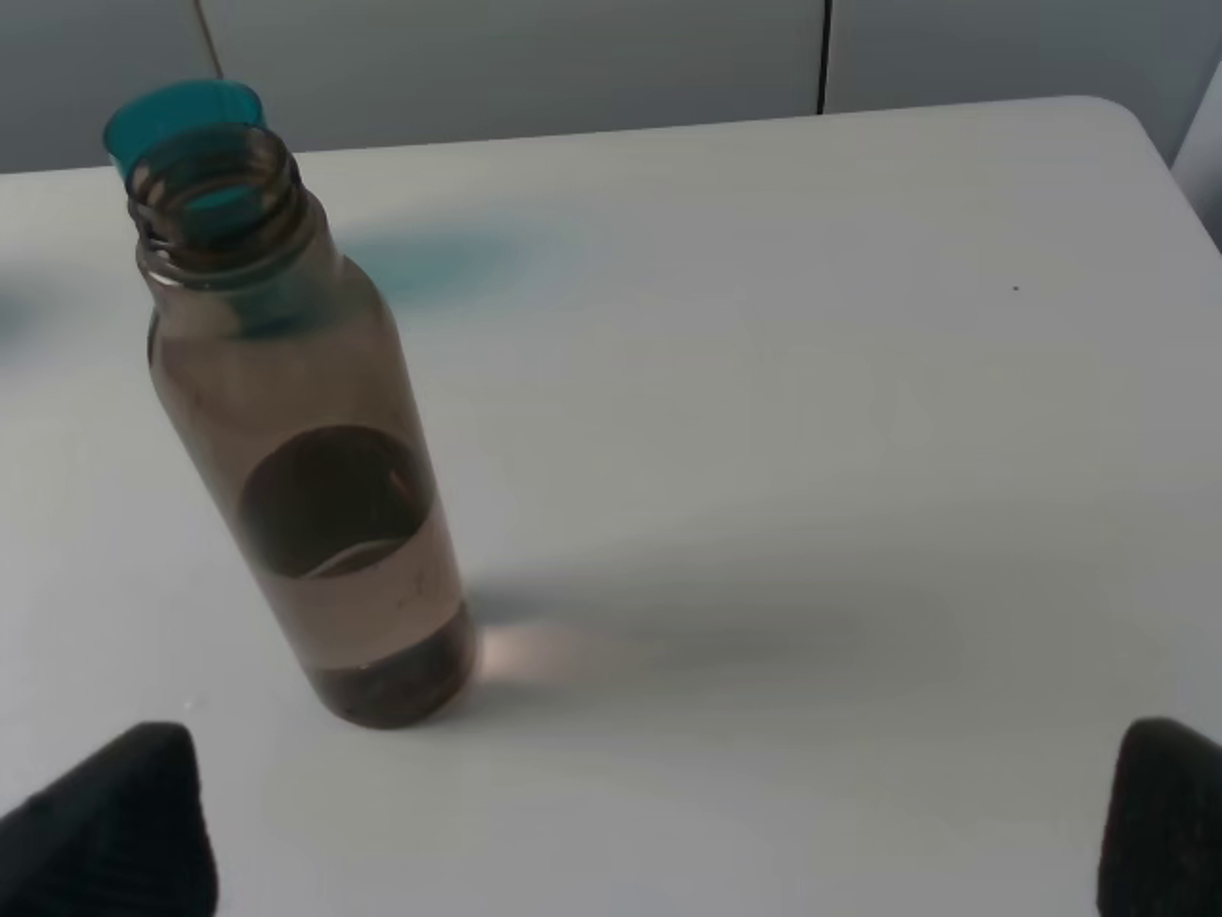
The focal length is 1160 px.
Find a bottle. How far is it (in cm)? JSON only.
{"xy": [277, 371], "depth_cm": 28.8}
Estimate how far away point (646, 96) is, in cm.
80.5
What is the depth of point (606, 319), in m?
0.563
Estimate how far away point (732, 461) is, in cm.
50.3
